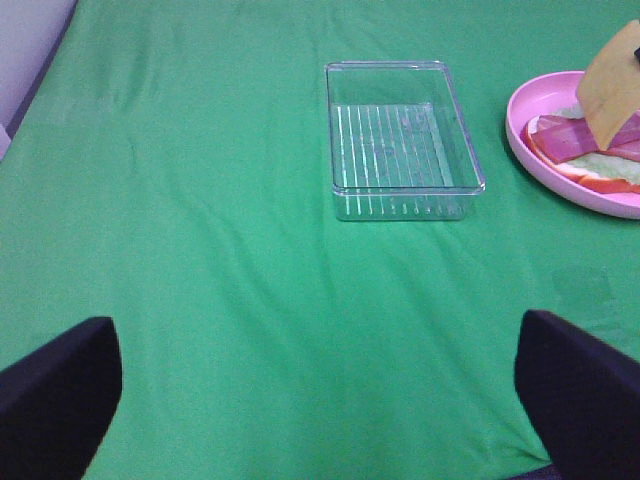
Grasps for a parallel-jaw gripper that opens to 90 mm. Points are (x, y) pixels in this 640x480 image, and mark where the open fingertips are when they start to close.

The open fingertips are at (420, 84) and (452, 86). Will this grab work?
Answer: No

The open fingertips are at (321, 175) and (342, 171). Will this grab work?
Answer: Yes

